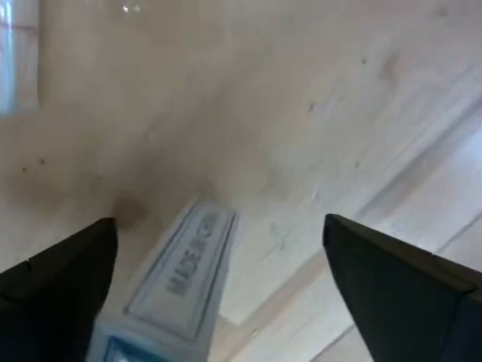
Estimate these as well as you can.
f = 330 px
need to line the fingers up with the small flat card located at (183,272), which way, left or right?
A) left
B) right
A
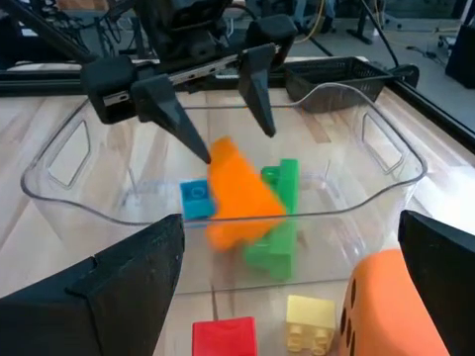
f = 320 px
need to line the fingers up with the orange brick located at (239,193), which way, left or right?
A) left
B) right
A
